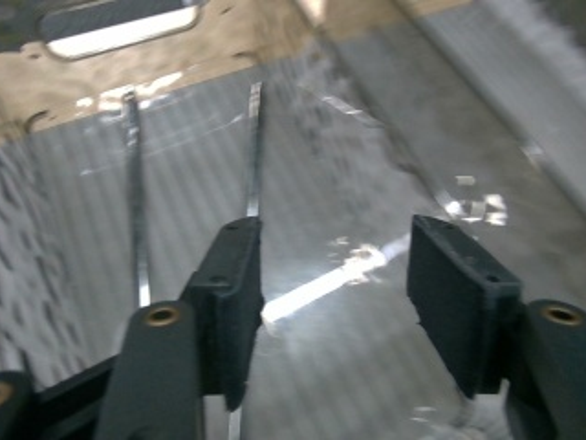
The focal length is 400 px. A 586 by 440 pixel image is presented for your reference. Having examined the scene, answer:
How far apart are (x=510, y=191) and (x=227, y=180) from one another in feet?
0.475

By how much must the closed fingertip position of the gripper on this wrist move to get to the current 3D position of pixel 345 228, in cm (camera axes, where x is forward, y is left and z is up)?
(10.6, -1.6, 0.3)

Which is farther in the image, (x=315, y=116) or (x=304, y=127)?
(x=304, y=127)

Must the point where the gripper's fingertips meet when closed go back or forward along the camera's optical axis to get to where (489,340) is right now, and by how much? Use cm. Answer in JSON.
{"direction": "back", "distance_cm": 4.3}

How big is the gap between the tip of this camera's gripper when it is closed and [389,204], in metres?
0.079

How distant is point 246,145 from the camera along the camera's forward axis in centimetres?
23.9

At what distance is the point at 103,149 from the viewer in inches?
9.10

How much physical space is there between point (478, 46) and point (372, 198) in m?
0.185

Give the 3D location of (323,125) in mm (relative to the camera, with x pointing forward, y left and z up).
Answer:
(217, -17, 52)

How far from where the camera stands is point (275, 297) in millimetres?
200

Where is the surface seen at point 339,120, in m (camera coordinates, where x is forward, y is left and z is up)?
(0.196, -0.023, 0.049)

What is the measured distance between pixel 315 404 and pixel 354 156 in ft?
0.388

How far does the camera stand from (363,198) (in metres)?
0.207

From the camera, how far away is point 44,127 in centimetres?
23.5

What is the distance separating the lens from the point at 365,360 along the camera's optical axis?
0.623 feet

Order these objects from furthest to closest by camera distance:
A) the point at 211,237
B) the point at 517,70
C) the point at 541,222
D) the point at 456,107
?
1. the point at 517,70
2. the point at 211,237
3. the point at 456,107
4. the point at 541,222

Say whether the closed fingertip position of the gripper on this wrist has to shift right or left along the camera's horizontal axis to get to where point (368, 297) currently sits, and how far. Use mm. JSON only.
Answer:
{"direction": "right", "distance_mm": 26}

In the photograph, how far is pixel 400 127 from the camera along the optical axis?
23.6 centimetres

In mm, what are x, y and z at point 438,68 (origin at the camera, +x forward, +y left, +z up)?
(189, -70, 73)

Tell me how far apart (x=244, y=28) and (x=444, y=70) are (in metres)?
0.133

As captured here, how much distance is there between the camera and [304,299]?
0.201 meters

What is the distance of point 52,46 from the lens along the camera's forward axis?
0.699 ft

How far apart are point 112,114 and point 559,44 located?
30.8cm

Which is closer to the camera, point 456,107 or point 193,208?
point 456,107

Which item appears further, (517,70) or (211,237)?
(517,70)

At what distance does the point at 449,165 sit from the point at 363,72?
0.283 feet

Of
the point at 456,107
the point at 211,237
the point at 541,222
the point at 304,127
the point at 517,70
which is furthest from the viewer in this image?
the point at 517,70
